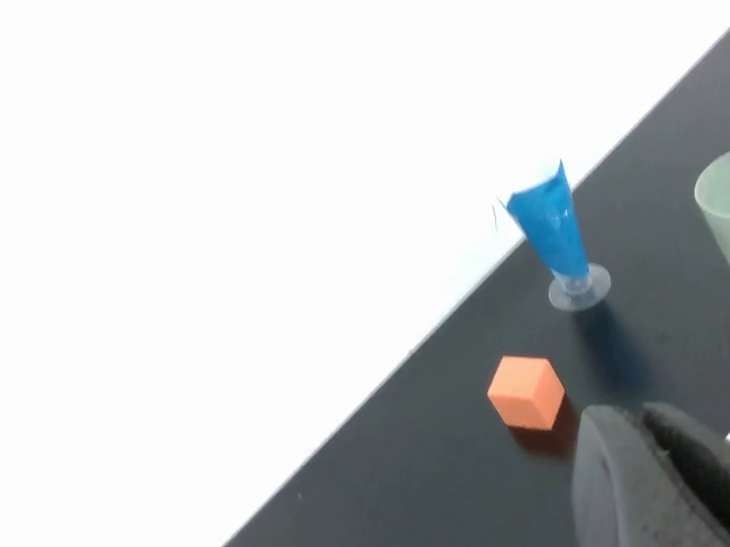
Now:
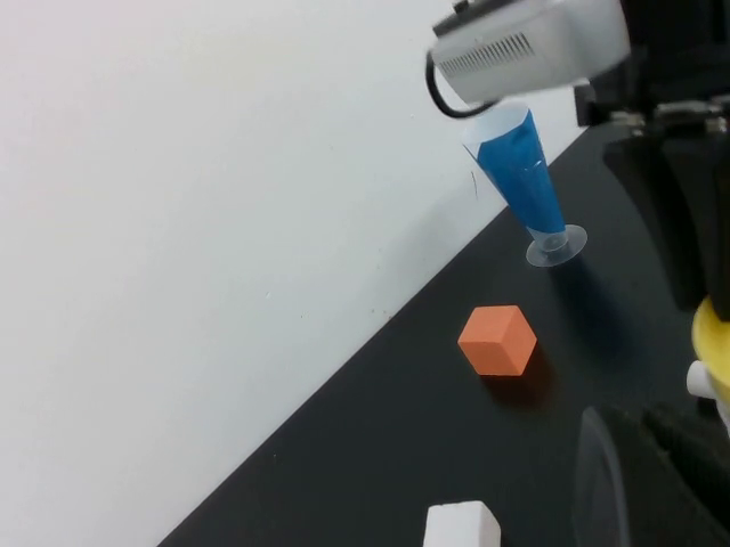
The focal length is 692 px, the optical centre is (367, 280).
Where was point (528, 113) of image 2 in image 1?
[560, 164]
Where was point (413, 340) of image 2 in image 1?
[436, 379]
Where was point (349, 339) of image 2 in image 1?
[370, 374]
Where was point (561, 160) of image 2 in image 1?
[580, 191]
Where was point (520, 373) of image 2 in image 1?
[550, 427]
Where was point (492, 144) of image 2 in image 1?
[523, 195]
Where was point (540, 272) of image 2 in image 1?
[563, 315]
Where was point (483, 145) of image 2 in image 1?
[514, 195]
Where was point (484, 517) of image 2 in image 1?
out of view
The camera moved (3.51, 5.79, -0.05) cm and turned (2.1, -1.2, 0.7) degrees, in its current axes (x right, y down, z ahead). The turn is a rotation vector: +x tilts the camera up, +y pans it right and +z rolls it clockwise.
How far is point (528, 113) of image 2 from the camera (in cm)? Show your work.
Same point in image 1: (560, 164)
Lens distortion: small
Corrected for the turn = (560, 164) rotated by (-2.1, 1.2, -0.7) degrees = (573, 187)
Disparity in y = 187 - 113 = 74 px
Pixels from centre = 187 - 280 = -93 px
Depth = (focal length * move down - pixels from centre * move ahead) / disparity = (692 * 5.79 - (-93) * (-0.05)) / 74 = (4006.68 - 4.65) / 74 = 4002.03 / 74 = 54.1 cm
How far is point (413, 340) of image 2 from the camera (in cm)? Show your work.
Same point in image 1: (436, 379)
Lens distortion: small
Corrected for the turn = (436, 379) rotated by (-2.1, 1.2, -0.7) degrees = (452, 404)
Disparity in y = 404 - 340 = 64 px
Pixels from centre = 404 - 280 = 124 px
Depth = (focal length * move down - pixels from centre * move ahead) / disparity = (692 * 5.79 - 124 * (-0.05)) / 64 = (4006.68 - (-6.2)) / 64 = 4012.88 / 64 = 62.7 cm
